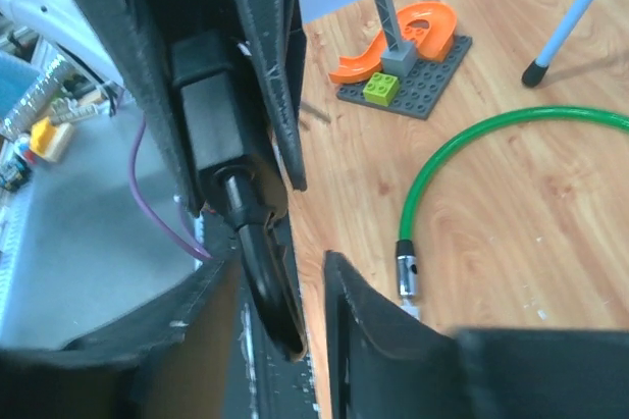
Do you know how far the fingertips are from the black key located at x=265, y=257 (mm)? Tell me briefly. Roughly 37 mm.
